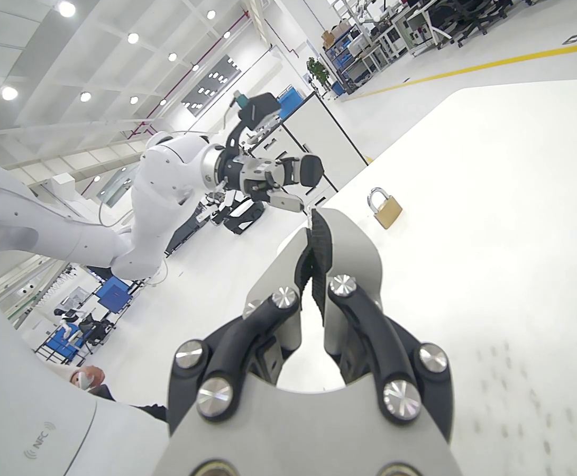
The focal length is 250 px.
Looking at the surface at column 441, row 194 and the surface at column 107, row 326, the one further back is the surface at column 107, row 326.
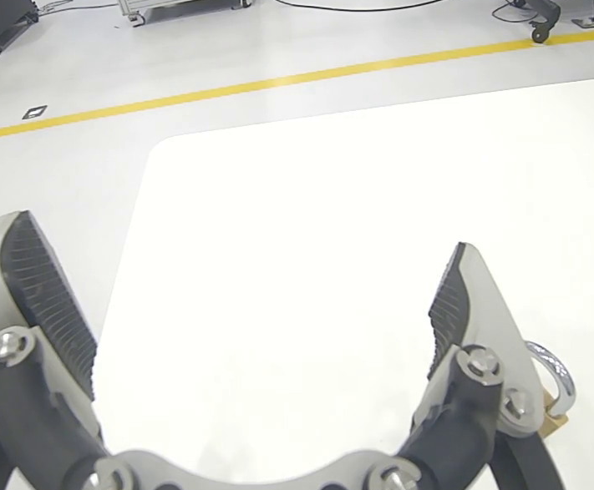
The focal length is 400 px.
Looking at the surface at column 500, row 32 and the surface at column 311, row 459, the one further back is the surface at column 500, row 32.
